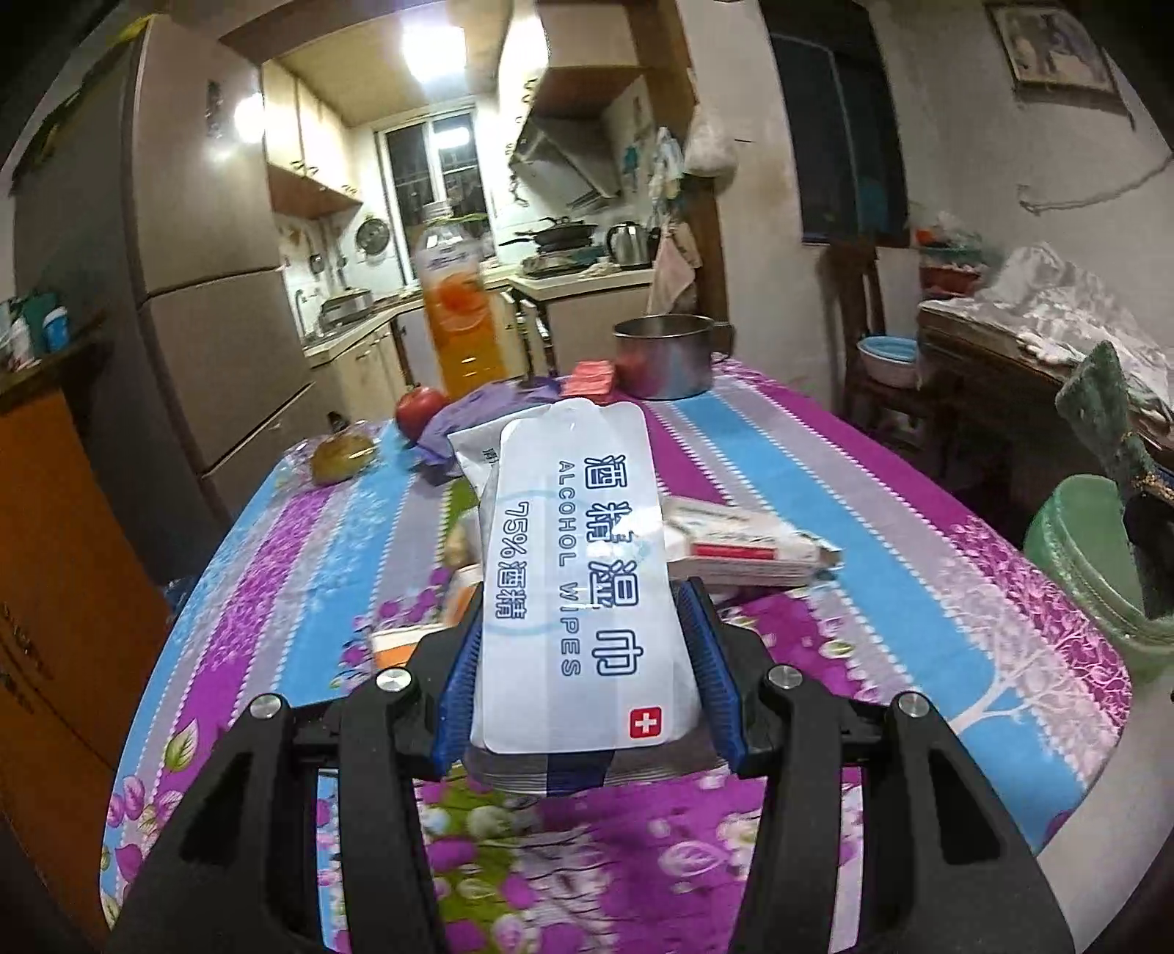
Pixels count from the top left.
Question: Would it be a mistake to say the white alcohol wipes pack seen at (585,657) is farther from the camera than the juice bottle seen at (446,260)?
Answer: Yes

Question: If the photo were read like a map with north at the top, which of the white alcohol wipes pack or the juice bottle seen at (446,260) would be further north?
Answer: The juice bottle

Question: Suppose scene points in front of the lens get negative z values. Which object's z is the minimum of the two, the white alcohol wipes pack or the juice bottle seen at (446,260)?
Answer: The juice bottle

